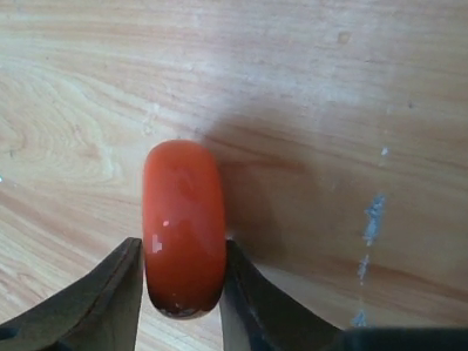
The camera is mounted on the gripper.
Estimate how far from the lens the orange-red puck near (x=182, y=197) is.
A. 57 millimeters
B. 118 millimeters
B
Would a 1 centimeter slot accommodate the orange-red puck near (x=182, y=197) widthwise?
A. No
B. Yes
A
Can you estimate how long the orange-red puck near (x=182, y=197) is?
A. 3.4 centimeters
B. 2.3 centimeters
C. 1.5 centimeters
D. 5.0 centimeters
D
